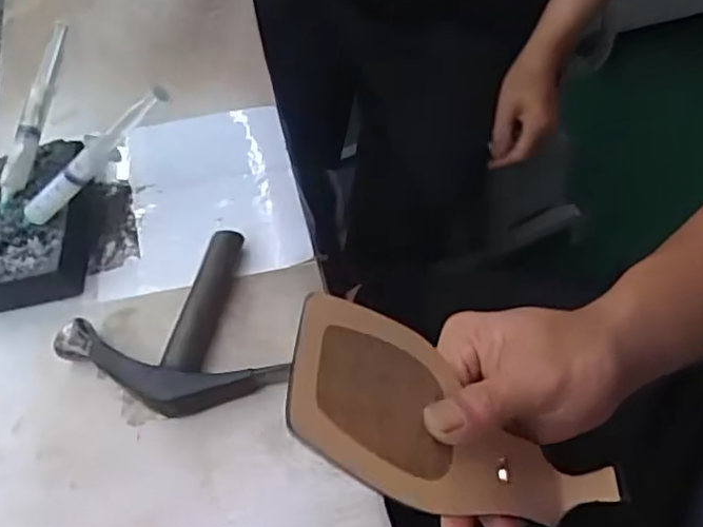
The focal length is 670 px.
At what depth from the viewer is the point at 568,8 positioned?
0.737m

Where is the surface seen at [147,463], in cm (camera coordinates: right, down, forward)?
(-12.3, 12.0, 41.0)

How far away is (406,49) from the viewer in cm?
112.8

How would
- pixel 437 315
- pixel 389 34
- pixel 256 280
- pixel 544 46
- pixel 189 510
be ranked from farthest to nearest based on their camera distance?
pixel 437 315 → pixel 389 34 → pixel 544 46 → pixel 256 280 → pixel 189 510

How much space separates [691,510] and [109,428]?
36.5 centimetres

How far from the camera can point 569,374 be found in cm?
31.6

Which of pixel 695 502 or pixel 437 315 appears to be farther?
pixel 437 315

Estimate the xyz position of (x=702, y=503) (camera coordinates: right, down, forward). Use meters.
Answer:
(0.215, 0.147, 0.406)

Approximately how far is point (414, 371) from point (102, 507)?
0.214 m

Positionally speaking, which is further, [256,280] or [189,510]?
[256,280]

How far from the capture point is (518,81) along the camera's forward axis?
0.746 meters

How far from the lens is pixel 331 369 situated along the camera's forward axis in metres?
0.283

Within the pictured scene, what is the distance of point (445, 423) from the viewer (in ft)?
0.971

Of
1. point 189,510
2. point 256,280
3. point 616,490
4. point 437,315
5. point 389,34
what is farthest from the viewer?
point 437,315

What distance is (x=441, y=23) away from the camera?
1077 mm

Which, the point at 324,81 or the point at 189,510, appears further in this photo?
the point at 324,81

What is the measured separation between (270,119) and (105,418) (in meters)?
0.274

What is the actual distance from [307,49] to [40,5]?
1.487 ft

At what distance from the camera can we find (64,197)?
46.9cm

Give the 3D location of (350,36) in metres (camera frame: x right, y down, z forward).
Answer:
(-0.002, -0.369, 1.080)

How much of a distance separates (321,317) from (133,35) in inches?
19.37

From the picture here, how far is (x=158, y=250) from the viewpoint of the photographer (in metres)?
0.500

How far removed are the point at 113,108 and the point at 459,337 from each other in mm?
409
